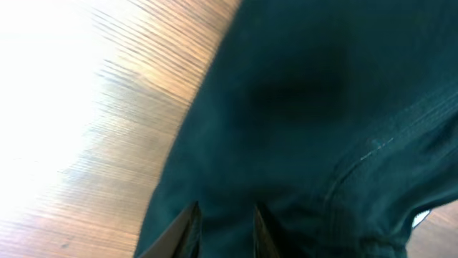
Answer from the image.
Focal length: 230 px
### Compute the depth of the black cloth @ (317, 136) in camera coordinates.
Its depth is about 19.1 centimeters.

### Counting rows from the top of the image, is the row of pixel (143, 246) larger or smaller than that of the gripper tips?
The row number is larger for pixel (143, 246).

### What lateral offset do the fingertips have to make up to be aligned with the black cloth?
My estimate is 7.3 centimeters to the right.

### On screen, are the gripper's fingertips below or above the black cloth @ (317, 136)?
The gripper's fingertips appear below the black cloth @ (317, 136) in the frame.

